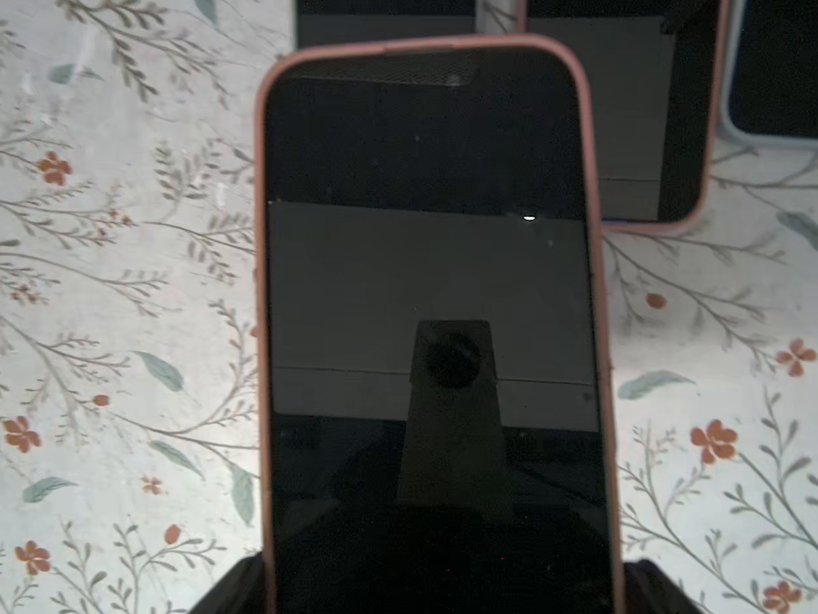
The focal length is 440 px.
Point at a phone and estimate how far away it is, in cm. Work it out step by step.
Pixel: (485, 148)
Opposite edges: (260, 390), (608, 381)
Span in the image = sqrt((608 - 260)^2 + (390 - 381)^2) = 348 px
True span: about 7.8 cm
Distance from the camera = focal length * true span / span in the image = 440 * 7.8 / 348 = 9.9 cm
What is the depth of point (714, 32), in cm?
16.2
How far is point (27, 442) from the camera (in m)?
0.221
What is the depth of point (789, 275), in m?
0.180
